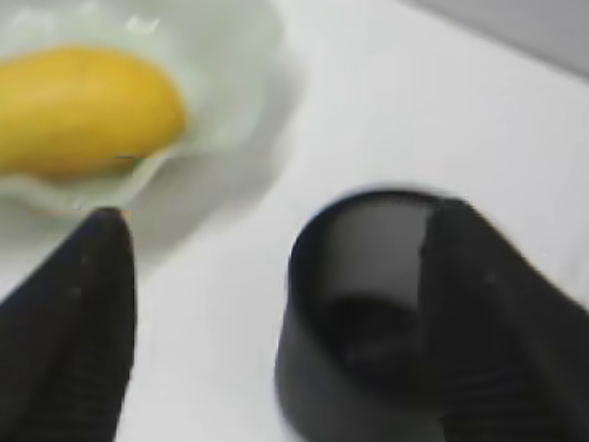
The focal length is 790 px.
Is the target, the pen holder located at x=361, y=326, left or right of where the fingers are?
right
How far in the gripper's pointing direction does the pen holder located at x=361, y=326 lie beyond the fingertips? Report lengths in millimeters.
152
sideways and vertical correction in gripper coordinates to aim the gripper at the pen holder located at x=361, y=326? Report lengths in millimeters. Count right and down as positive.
34, 139
